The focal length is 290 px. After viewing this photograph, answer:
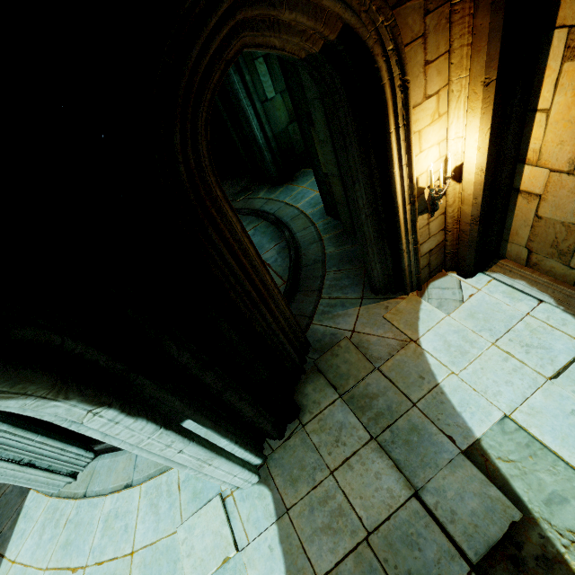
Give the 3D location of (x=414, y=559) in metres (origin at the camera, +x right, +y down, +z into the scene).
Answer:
(1.46, 3.13, 3.31)

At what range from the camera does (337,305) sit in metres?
6.21

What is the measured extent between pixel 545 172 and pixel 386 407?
3960 millimetres

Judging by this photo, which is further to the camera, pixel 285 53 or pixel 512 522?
pixel 512 522

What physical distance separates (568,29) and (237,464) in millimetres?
6275

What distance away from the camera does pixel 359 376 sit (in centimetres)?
494

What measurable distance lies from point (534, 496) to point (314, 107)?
6.80 meters

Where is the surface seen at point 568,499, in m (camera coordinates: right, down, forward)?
(3.16, 2.39, 3.24)

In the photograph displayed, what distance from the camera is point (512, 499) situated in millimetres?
3391

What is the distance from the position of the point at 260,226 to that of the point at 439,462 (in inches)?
309

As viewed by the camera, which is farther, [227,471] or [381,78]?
[227,471]

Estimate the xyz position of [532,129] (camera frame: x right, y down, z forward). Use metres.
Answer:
(3.14, -2.02, 3.69)

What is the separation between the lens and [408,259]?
5.16 m

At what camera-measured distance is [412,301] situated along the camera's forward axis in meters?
5.57

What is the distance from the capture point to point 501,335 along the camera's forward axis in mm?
4598

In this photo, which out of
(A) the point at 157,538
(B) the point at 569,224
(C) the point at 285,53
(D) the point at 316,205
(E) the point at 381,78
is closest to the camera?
(C) the point at 285,53

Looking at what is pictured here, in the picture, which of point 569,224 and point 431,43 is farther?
point 569,224

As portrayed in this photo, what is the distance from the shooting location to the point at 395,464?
3.95 m

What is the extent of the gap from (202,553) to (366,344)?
3.99m

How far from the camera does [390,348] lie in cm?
513

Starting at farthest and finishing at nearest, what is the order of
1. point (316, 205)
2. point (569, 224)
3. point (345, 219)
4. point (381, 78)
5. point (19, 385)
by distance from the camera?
point (316, 205)
point (345, 219)
point (569, 224)
point (381, 78)
point (19, 385)

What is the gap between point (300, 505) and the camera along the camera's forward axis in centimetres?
404

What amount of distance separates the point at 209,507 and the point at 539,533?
4.19 meters
